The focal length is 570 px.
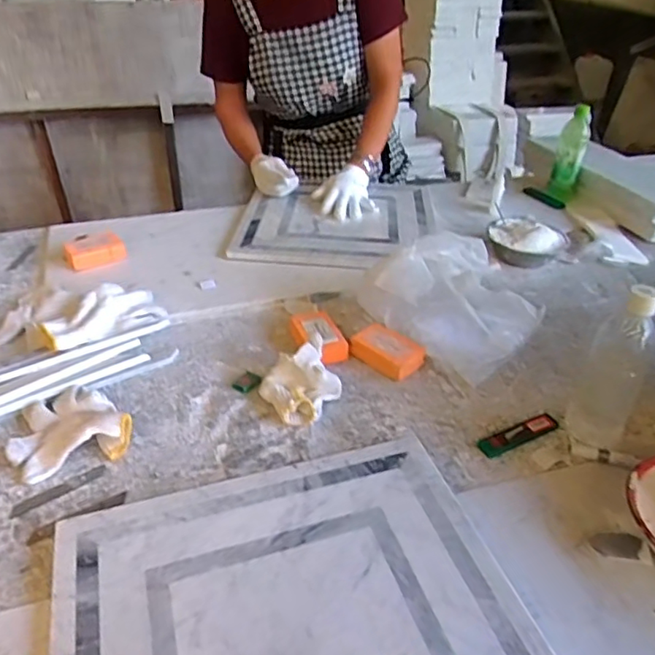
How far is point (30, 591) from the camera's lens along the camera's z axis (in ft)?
1.704

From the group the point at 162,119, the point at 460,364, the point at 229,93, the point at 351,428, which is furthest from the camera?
the point at 162,119

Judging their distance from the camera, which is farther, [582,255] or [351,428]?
[582,255]

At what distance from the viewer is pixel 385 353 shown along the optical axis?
2.592 ft

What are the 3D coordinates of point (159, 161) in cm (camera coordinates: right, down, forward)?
(-58.0, -57.2, 194.5)

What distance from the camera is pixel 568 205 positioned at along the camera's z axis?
119.0 centimetres

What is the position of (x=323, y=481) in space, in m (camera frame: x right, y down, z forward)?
(-0.004, 0.167, 0.612)

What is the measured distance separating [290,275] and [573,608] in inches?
24.94

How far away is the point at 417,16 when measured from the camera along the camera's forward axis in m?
2.180

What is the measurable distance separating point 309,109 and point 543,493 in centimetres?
96.9

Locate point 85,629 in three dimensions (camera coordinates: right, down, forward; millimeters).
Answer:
(-205, 256, 474)

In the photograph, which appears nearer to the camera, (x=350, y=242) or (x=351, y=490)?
(x=351, y=490)

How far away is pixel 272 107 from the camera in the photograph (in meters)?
1.314

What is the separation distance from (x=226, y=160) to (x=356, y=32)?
34.92 inches

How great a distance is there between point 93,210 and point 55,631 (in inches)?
68.46

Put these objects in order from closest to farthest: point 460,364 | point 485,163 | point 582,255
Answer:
point 460,364 → point 582,255 → point 485,163

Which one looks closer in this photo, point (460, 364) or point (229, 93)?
point (460, 364)

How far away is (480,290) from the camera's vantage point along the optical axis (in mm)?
867

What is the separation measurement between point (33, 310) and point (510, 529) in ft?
2.417

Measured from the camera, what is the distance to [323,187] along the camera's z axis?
47.86 inches

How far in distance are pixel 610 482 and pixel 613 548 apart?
9.1 cm

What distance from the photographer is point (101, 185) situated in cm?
193.2

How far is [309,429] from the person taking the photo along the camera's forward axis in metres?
0.702
